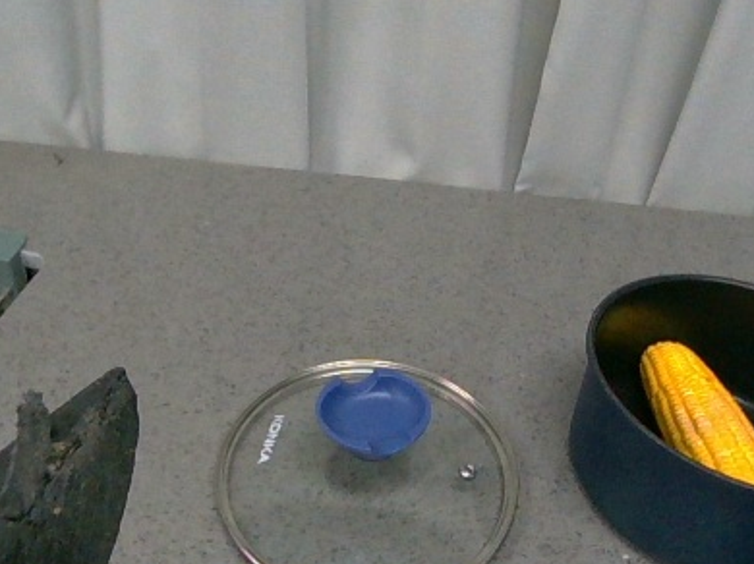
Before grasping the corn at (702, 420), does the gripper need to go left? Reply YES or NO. NO.
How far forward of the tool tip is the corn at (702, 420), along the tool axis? 9.5 inches.
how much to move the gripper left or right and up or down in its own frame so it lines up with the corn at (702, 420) Right by 6.6 inches, then down by 8.7 inches.
